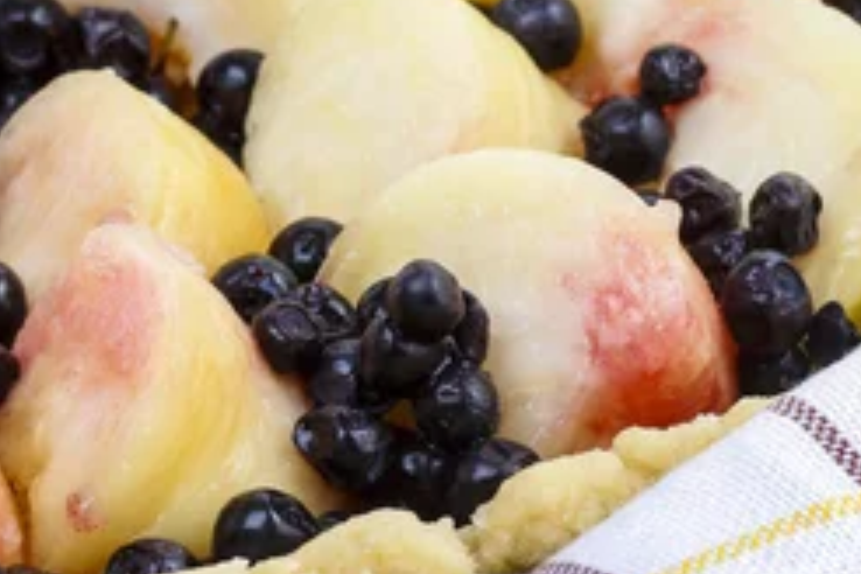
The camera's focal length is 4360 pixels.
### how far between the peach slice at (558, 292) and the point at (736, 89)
3.8 centimetres

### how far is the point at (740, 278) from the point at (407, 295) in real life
3.8 centimetres

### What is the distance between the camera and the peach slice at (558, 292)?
45.8 centimetres

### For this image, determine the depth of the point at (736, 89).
48.5 centimetres

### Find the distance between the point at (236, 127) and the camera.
49.3 centimetres

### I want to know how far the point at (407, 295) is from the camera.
44.8 centimetres

